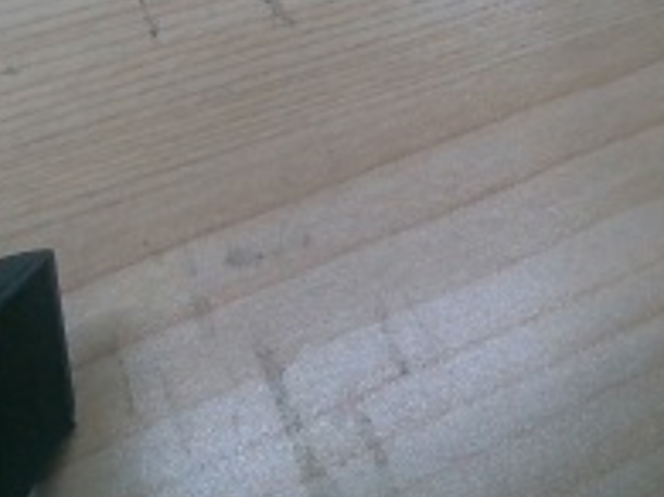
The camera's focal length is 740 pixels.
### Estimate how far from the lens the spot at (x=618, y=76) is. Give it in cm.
13.1 centimeters.

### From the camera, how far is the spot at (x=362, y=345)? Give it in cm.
11.1 centimeters from the camera.

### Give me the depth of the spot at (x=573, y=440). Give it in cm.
I'd say 10.6 centimeters.

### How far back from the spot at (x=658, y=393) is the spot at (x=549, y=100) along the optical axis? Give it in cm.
Around 2.1 centimeters deeper.

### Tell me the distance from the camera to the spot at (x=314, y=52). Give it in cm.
13.3 centimeters.

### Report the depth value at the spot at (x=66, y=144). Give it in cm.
Its depth is about 12.6 centimeters.

